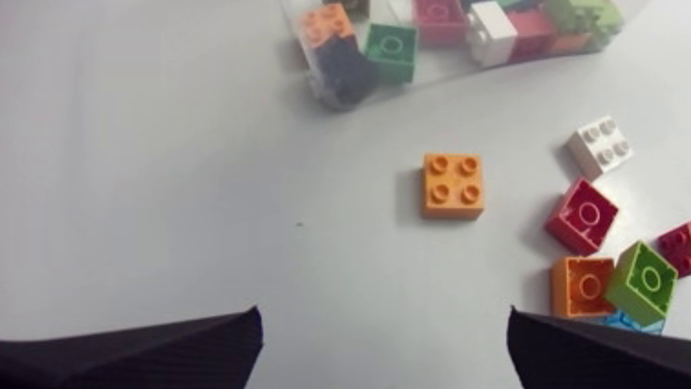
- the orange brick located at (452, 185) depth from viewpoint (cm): 21
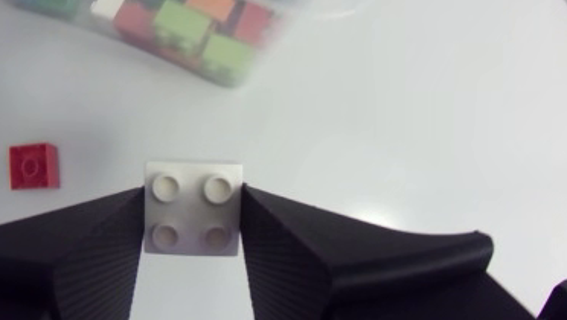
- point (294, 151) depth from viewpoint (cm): 25
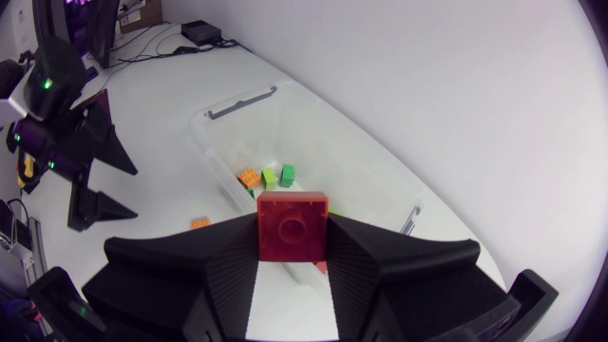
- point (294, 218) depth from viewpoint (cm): 9
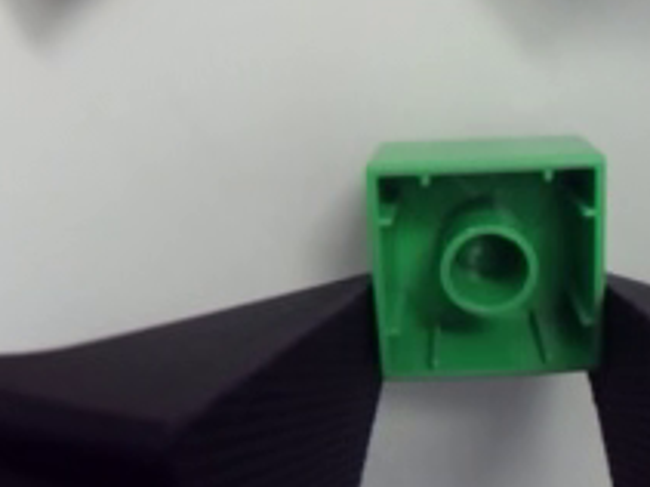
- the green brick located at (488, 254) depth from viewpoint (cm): 10
